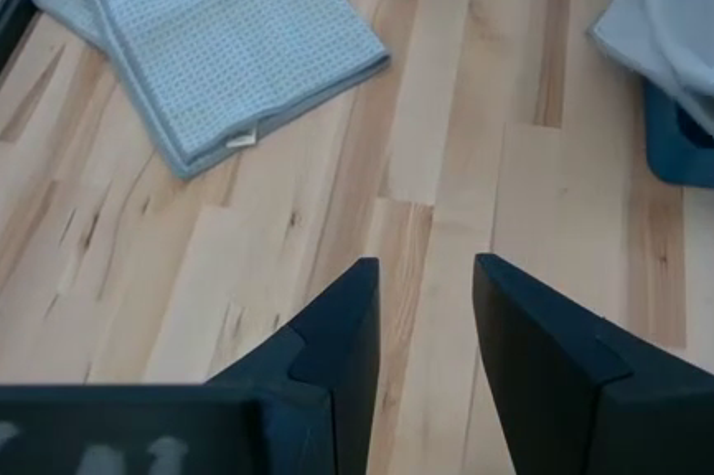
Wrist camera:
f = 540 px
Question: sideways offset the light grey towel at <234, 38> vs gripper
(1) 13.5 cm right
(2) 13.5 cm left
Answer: (2) 13.5 cm left

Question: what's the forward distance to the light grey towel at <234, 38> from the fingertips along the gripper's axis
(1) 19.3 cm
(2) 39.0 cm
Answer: (2) 39.0 cm

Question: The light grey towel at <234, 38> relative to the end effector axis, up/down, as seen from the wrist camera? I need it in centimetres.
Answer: 1.8 cm up

